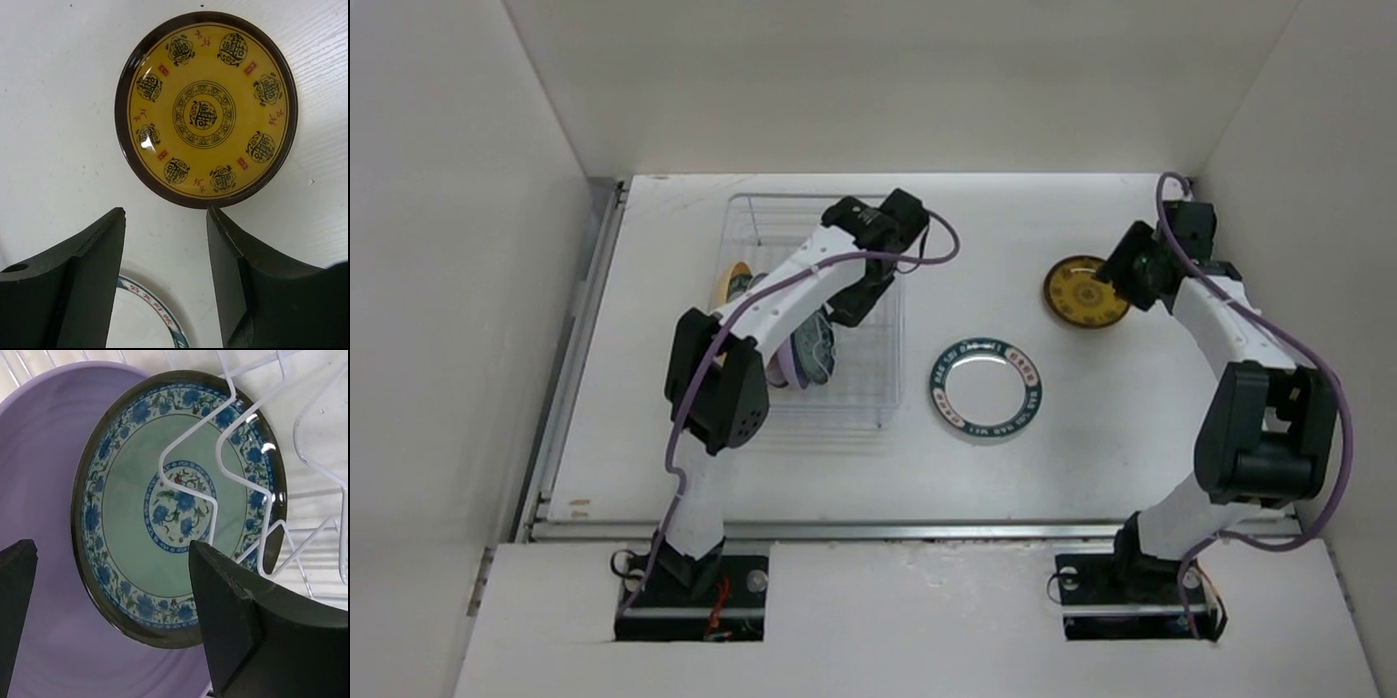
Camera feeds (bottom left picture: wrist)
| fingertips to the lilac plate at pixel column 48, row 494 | 40 millimetres |
